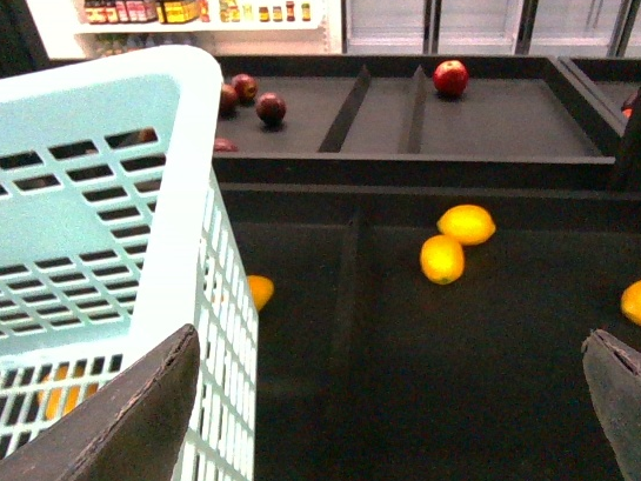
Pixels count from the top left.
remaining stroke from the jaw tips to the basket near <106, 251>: 20.1 cm
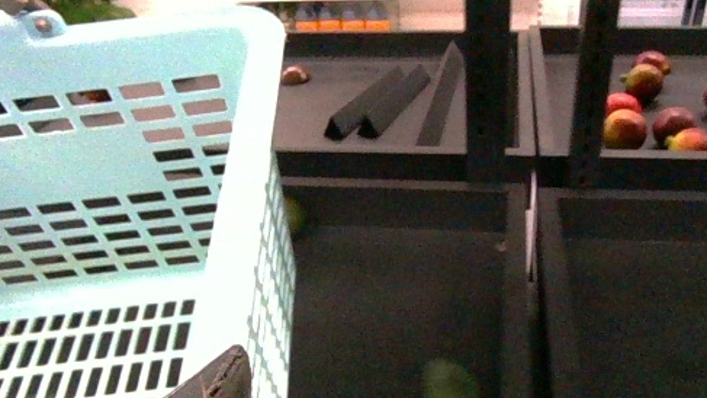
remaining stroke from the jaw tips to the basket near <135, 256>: 27.1 cm
